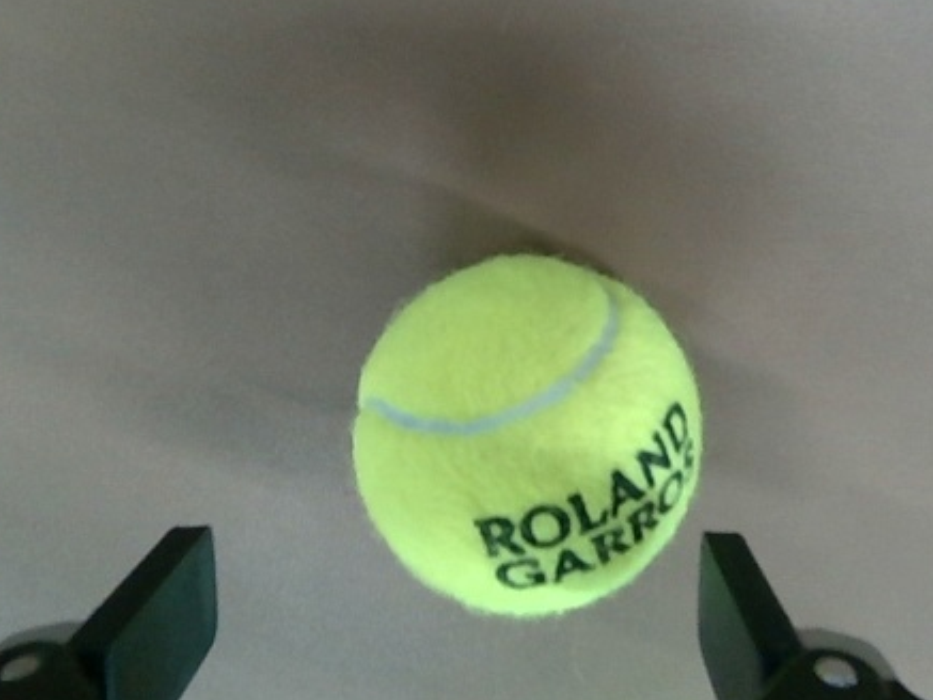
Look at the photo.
breadth of the tennis ball - 6.2 centimetres
lens-to-tennis ball distance - 13.3 centimetres
